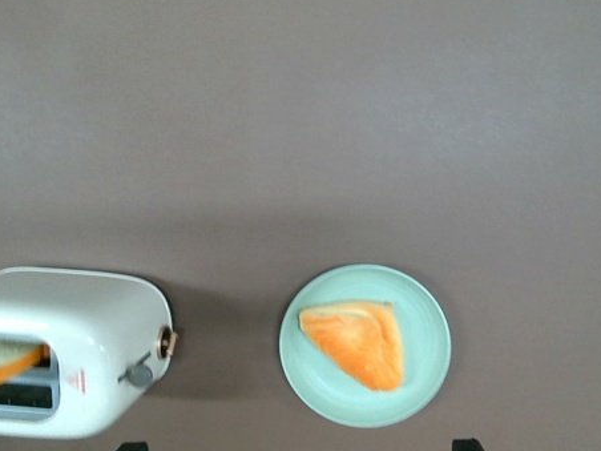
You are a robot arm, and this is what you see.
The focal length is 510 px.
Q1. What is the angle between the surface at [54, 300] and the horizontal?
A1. ~88°

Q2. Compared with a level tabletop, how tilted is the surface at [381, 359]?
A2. ~28°

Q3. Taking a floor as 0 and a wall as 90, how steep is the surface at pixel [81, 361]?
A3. ~5°

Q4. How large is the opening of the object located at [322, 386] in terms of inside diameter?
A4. ~18.3cm

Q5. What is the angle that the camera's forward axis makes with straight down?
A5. ~10°

